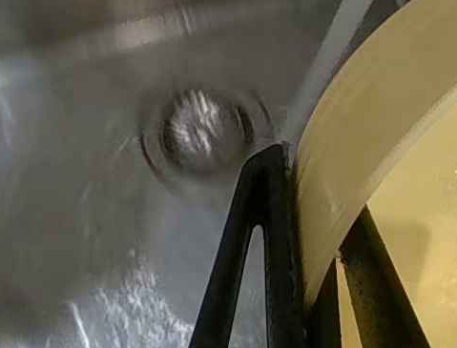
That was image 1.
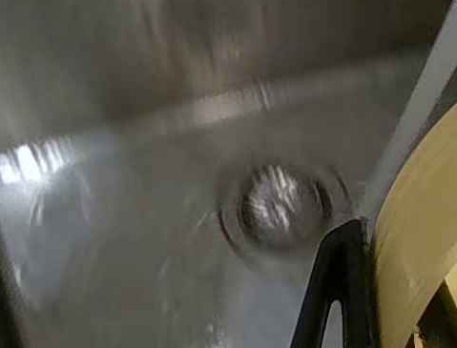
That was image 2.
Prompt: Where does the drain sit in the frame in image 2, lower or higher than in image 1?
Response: lower

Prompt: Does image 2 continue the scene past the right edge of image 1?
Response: no

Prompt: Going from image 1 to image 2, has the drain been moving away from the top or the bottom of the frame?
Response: the top

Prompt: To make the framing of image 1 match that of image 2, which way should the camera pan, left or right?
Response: left

